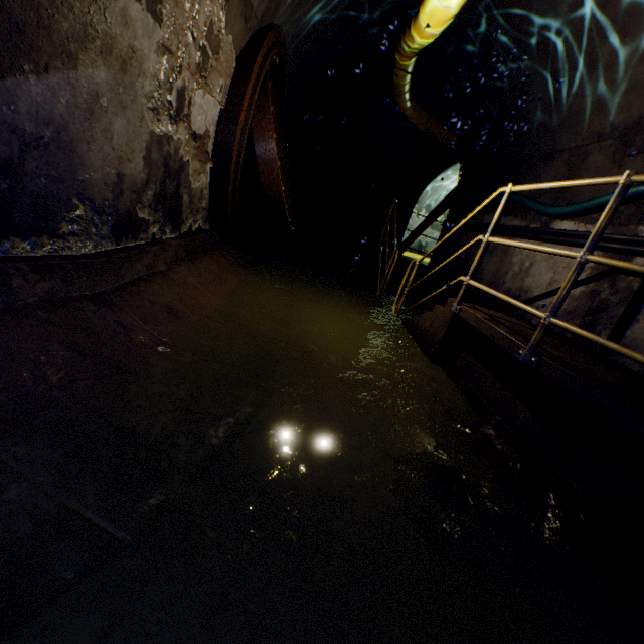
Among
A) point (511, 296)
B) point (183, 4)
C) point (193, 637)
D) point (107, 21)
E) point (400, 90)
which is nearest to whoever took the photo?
point (193, 637)

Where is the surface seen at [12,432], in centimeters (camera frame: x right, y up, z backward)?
(-133, -47, -138)

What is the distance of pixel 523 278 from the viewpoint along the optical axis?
15.5 feet

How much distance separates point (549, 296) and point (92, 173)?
491 centimetres

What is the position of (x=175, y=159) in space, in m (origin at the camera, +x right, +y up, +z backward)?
(-1.38, 1.53, -3.04)

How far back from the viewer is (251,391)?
232cm

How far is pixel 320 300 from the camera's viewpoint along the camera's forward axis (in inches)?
228

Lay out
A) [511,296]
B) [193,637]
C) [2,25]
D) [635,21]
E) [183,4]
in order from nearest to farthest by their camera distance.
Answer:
[193,637] < [2,25] < [183,4] < [635,21] < [511,296]

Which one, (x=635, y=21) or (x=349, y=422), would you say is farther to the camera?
(x=635, y=21)

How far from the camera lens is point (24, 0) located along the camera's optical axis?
4.75ft

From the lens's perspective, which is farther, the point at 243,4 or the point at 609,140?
the point at 609,140

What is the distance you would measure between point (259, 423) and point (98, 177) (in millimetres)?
1925

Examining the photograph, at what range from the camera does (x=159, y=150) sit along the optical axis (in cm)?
271

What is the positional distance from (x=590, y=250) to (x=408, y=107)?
7.74m

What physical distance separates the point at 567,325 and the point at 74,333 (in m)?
3.11

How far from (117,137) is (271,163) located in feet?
7.67

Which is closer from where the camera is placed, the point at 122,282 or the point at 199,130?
the point at 122,282

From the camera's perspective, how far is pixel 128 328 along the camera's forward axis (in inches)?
86.5

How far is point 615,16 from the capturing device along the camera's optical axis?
11.2 feet

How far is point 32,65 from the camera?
1561mm

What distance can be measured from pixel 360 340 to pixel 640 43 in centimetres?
430

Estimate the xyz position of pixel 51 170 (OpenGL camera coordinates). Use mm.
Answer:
(-1514, 849, -1805)

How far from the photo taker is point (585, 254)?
6.98 feet
